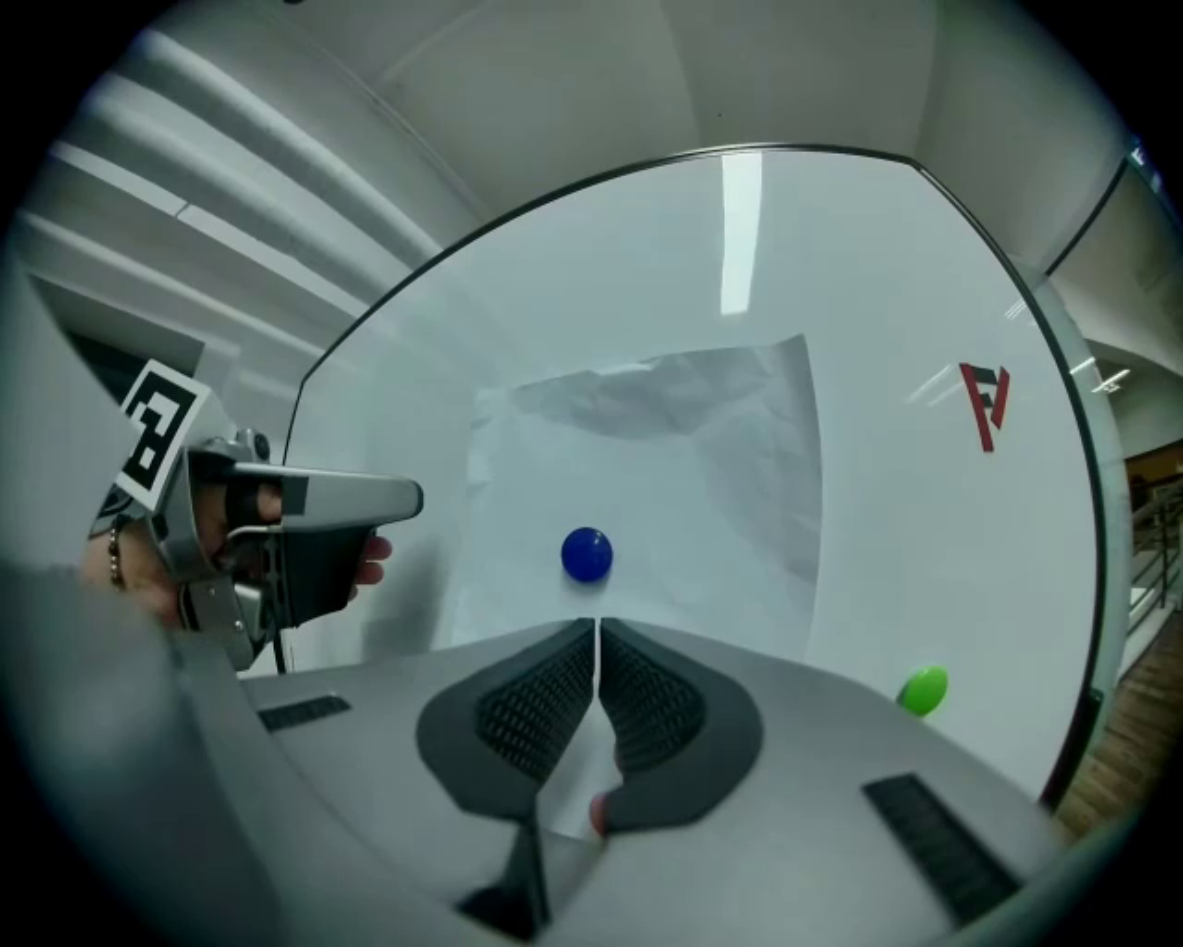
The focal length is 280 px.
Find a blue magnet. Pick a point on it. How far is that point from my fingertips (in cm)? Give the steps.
Where the fingertips would meet: pixel (578, 607), depth ≈ 10.7 cm
Blue magnet: pixel (586, 555), depth ≈ 14.0 cm
Ahead = object depth − fingertip depth = 14.0 − 10.7 = 3.3 cm
Right of the fingertips ≈ 0.3 cm
Down from the fingertips ≈ -1.2 cm
Straight-line distance = √(ahead² + right² + down²) = √(3.3² + 0.3² + (-1.2)²) = 3.5 cm
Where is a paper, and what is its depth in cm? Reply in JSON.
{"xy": [695, 454], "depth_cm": 14.1}
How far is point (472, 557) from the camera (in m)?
0.179
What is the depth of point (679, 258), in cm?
16.9
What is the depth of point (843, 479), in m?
0.112
